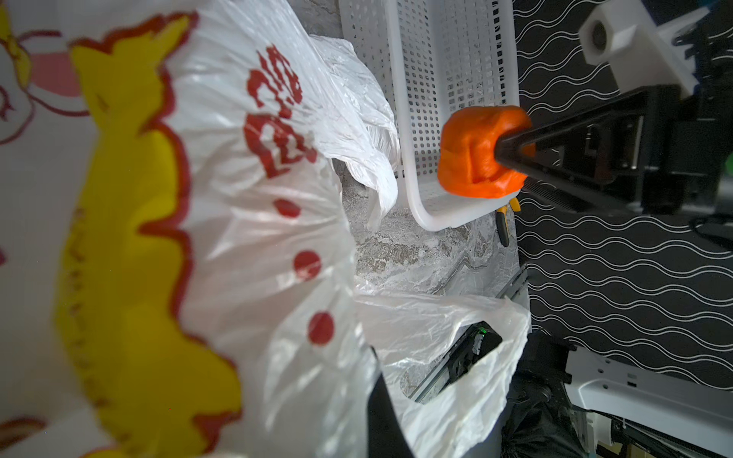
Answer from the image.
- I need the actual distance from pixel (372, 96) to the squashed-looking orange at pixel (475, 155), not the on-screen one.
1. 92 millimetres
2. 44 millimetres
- 1.
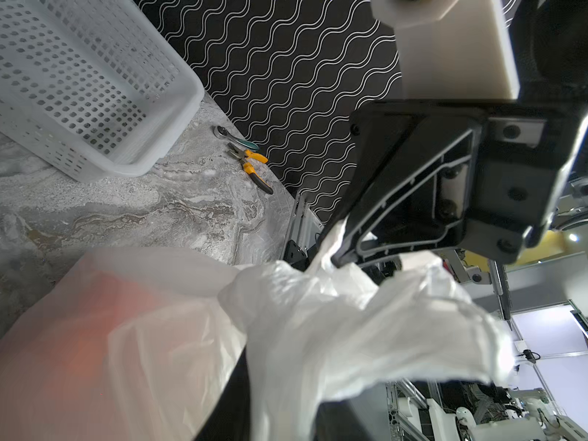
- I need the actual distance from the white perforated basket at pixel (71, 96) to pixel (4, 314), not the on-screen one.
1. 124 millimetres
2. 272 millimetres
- 2.
